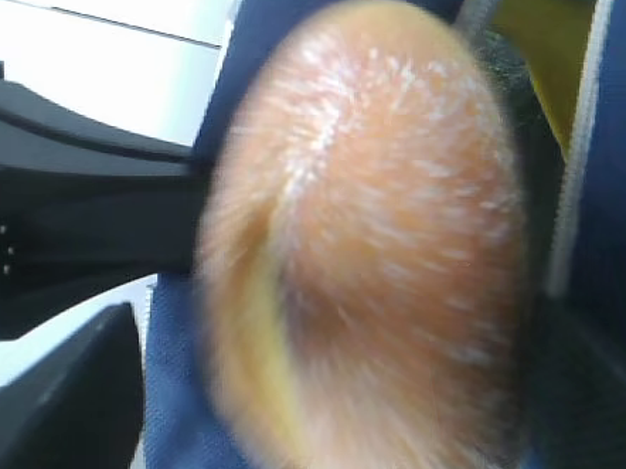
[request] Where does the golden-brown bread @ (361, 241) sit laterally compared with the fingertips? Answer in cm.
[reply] 0.5 cm right
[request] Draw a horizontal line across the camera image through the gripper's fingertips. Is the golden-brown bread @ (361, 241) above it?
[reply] yes
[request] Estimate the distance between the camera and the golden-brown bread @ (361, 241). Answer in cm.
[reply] 11.5 cm
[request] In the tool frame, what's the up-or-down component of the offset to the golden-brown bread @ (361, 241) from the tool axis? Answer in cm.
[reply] 2.0 cm up
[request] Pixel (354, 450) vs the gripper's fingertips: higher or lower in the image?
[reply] lower
